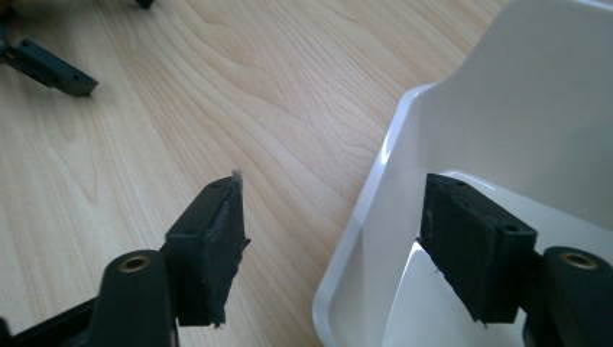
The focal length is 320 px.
Along the optical axis, the spot at x=444, y=32 is offset behind the spot at x=164, y=123 by six centimetres.
The spot at x=259, y=77 lies at a distance from the spot at x=207, y=130 of about six centimetres.
The 3D distance between the spot at x=164, y=123 and the spot at x=417, y=308 comes to nineteen centimetres.
The camera sees the spot at x=284, y=152 at a depth of twenty-one centimetres.
The depth at the spot at x=417, y=308 is seventeen centimetres.
